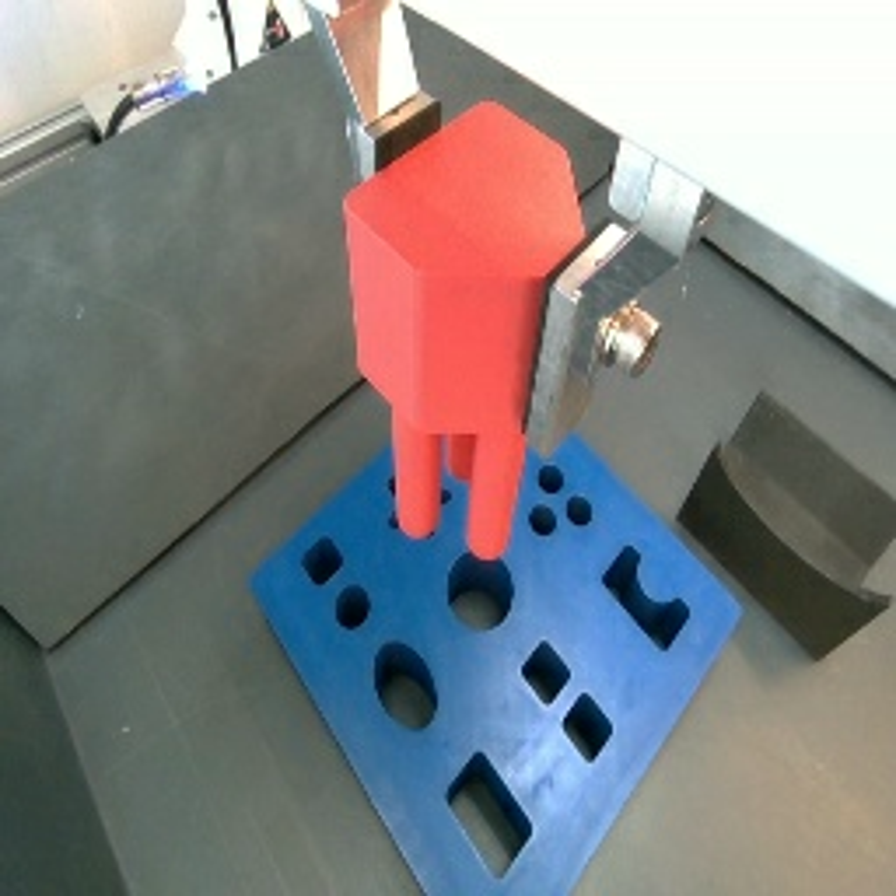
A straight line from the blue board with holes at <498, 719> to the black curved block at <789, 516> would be 274 mm long.
